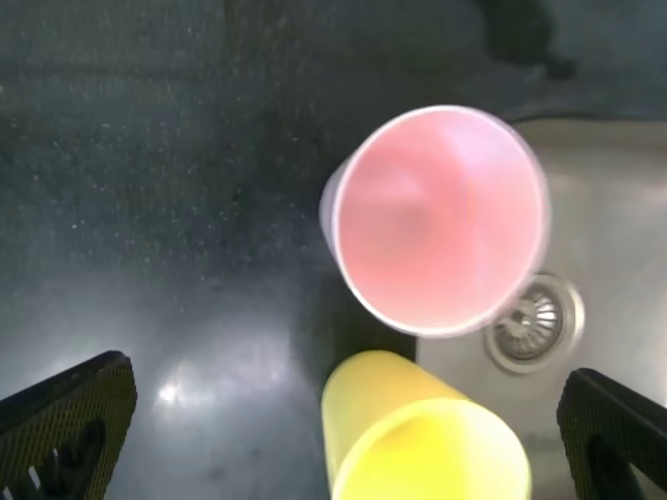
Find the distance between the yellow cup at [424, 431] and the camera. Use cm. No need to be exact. 21 centimetres
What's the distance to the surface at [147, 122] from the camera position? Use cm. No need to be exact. 21 centimetres
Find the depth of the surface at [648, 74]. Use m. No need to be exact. 0.27 metres
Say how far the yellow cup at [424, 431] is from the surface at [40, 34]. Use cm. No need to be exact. 25 centimetres
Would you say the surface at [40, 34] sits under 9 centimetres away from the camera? no
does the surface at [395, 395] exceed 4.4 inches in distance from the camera yes
